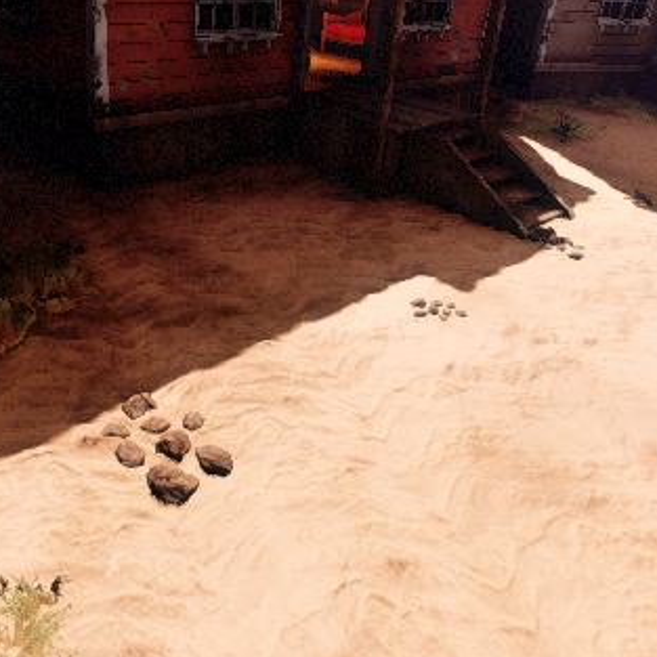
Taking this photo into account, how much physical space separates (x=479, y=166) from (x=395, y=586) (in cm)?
677

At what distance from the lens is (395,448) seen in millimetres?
4647

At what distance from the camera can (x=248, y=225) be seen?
7439mm

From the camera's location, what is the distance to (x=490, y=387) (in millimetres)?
5338

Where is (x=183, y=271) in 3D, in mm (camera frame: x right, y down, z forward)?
(-1407, -571, 6315)

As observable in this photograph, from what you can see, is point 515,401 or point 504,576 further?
point 515,401

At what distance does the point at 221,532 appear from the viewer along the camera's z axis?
3.92m

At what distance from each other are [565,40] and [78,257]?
451 inches

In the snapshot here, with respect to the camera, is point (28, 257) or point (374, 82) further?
point (374, 82)

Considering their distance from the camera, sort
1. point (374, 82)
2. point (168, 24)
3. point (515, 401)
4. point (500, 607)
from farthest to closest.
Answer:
point (374, 82), point (168, 24), point (515, 401), point (500, 607)

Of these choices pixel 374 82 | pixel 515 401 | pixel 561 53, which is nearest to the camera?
pixel 515 401

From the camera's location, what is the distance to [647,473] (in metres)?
4.80

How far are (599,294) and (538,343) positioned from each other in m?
1.30

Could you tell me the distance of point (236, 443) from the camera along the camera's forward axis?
176 inches

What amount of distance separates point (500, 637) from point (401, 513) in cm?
79

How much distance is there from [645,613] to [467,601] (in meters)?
0.92

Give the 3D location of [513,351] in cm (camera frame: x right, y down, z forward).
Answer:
(149, 13, 586)

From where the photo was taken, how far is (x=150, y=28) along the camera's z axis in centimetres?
713

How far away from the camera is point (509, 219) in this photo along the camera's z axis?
798 cm

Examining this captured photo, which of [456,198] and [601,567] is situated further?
[456,198]

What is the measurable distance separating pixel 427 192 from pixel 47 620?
6.72 m

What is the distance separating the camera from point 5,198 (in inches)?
282

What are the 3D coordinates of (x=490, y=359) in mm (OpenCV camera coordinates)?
(1265, 200, 5692)
